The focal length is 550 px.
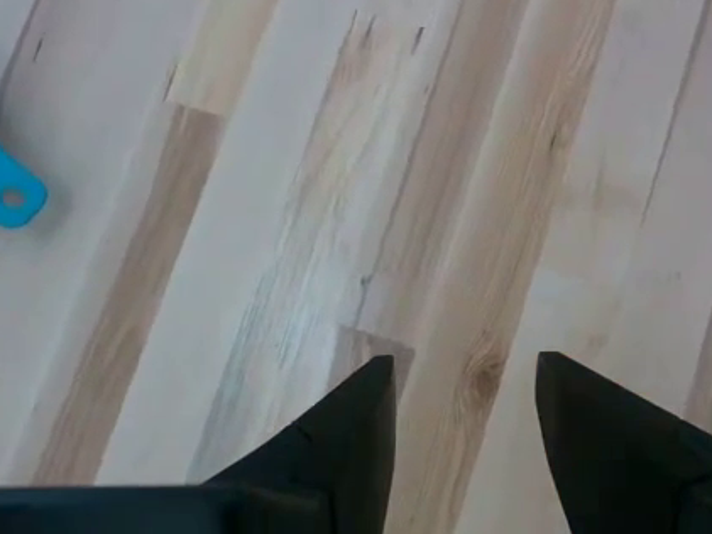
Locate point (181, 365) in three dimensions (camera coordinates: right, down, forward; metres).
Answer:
(-0.086, 0.050, 0.283)

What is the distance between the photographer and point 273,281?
283 millimetres

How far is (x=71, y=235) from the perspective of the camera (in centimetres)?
30.3

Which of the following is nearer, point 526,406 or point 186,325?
point 526,406

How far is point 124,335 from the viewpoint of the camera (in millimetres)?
290

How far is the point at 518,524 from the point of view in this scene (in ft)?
0.809

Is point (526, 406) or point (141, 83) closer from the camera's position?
point (526, 406)

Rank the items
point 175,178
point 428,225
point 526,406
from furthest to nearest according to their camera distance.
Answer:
point 175,178
point 428,225
point 526,406

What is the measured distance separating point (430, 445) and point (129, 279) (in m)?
0.174

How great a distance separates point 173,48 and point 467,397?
0.243 meters

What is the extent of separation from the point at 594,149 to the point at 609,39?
0.199 feet

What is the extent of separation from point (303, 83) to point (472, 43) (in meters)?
0.092

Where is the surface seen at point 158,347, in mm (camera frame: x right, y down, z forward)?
(-99, 41, 287)

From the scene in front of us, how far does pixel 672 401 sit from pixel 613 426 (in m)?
0.214

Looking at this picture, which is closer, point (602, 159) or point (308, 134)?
point (602, 159)

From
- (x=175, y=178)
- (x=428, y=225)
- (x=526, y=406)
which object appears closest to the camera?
(x=526, y=406)

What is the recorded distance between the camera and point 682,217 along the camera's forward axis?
256mm

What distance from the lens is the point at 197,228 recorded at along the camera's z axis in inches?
11.54

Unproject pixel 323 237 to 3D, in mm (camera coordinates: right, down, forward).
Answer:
(-15, -15, 282)

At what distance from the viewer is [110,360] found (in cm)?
28.9

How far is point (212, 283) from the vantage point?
0.287 metres

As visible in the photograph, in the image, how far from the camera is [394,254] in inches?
10.84

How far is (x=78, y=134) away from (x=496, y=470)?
0.279 metres
